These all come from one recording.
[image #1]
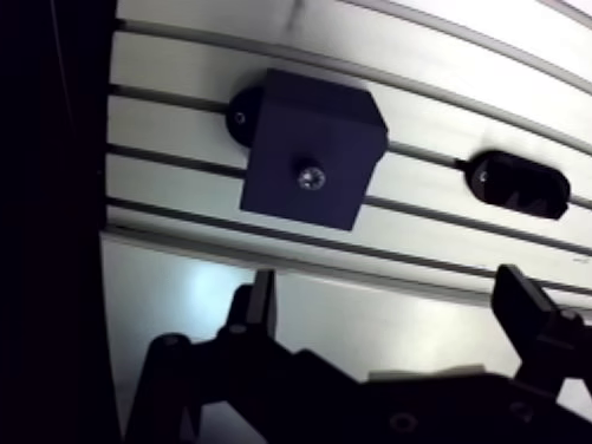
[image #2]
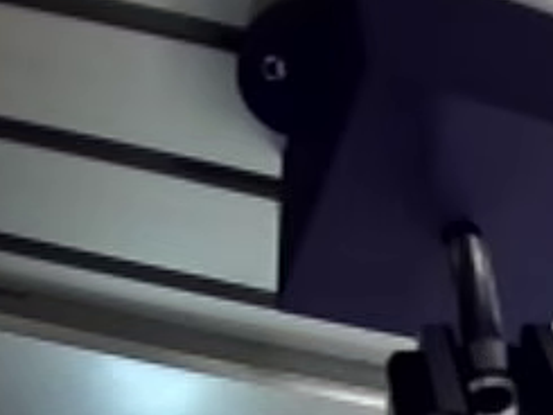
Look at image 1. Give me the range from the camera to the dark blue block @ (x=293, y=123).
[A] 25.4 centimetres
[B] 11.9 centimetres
A

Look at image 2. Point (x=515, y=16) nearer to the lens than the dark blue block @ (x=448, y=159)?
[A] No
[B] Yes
A

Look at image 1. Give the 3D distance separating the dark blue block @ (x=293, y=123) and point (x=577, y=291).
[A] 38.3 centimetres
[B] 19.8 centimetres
A

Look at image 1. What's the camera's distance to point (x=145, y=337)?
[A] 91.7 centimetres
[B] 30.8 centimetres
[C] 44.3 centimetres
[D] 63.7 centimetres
C

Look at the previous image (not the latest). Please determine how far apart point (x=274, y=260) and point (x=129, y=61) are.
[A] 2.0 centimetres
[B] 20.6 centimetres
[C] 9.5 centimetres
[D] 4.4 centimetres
B

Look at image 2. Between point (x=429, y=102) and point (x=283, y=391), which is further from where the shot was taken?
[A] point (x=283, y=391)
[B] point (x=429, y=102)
A

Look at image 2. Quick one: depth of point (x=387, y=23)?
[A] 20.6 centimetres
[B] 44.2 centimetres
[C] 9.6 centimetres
A

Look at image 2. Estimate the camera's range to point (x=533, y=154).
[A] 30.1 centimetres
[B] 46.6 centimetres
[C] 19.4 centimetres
C

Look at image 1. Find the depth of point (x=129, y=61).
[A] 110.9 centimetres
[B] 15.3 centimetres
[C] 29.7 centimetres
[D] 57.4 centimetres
C

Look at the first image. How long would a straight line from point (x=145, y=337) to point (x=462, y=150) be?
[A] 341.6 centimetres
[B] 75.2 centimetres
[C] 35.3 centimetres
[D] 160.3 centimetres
C

